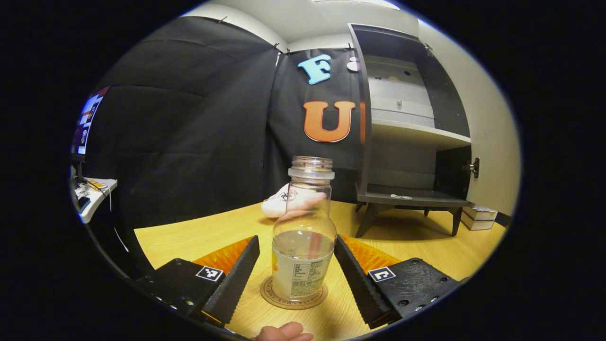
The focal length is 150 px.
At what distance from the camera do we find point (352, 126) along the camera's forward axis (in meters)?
0.74

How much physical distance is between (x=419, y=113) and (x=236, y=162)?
0.96m

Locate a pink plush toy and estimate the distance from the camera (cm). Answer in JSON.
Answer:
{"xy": [274, 205], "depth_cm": 42.3}

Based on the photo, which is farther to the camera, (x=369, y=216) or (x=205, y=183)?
(x=205, y=183)

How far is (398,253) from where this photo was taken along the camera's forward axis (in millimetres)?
265

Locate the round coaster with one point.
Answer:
(294, 304)

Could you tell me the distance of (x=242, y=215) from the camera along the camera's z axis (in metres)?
0.45

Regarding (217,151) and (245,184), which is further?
(245,184)

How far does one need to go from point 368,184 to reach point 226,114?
809 mm

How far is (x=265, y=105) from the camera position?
0.86 m

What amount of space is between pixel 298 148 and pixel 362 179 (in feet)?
1.91

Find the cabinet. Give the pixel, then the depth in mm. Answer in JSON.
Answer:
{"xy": [412, 142], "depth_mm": 425}

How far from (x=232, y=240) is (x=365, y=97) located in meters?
0.50

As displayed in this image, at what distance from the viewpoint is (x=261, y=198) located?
922mm

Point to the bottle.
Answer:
(303, 237)

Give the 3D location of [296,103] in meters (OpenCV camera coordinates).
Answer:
(-0.029, -0.495, 0.873)

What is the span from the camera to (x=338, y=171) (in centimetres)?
77.0

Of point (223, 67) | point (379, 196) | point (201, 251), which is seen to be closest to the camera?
point (201, 251)

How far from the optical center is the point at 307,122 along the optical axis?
84.0cm

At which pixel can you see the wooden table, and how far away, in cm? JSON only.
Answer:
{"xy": [199, 241], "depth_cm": 24.9}

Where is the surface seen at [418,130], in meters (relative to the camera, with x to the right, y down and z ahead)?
(0.279, -0.114, 0.267)

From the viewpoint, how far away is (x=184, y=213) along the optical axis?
0.61m
